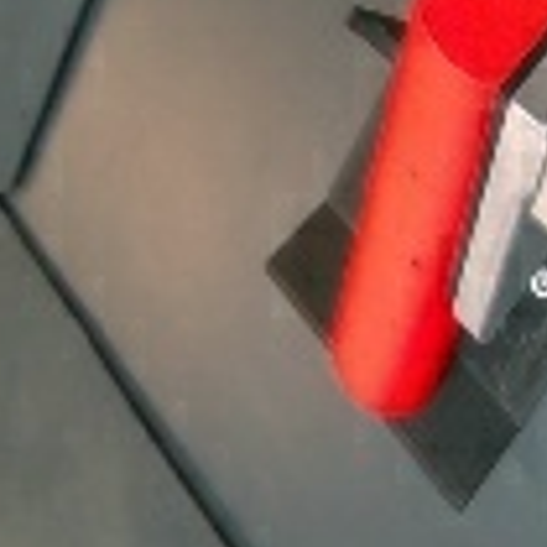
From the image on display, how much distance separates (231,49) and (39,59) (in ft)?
0.411

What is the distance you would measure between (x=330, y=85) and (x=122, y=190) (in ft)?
0.458

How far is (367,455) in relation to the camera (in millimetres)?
405

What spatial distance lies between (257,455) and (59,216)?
0.167 meters

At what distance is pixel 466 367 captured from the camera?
369mm

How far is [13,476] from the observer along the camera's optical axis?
45.4 centimetres

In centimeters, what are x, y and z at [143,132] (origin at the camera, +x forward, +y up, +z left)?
(45.5, 6.0, 7.3)

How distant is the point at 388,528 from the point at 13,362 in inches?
9.00

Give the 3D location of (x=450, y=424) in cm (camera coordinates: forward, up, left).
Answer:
(35.7, -4.9, -7.7)

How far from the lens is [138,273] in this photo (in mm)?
467

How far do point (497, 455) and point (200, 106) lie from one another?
20.2cm

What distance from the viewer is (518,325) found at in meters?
0.354

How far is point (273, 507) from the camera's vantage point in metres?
0.436

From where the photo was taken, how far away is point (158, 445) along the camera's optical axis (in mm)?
471

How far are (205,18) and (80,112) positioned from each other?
9.8 centimetres

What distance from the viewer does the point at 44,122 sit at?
493mm

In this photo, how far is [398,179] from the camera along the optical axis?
271mm

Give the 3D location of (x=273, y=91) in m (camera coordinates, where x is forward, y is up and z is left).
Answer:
(0.412, 0.070, 0.000)
